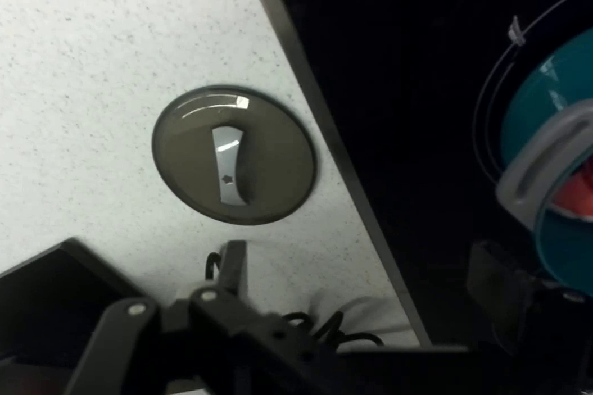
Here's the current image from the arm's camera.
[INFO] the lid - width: 0.111 m
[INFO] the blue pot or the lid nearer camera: the blue pot
